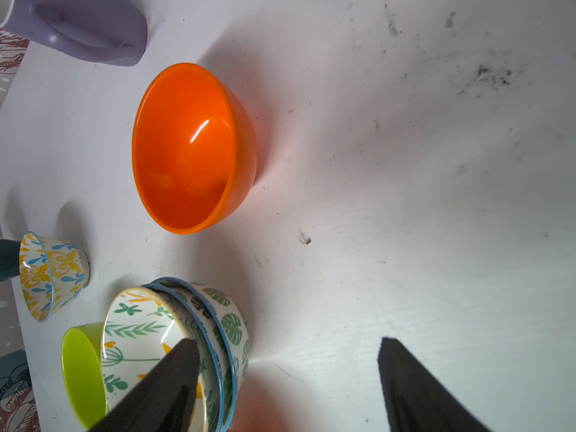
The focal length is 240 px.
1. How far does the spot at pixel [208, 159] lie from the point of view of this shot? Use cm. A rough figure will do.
22 cm
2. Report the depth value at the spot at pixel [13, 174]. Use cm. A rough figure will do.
51 cm
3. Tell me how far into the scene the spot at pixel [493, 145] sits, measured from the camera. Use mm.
134 mm
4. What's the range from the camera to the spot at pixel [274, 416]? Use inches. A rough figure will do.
9 in
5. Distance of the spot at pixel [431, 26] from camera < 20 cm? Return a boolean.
true
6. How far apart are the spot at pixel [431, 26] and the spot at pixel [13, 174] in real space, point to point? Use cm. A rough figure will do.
76 cm
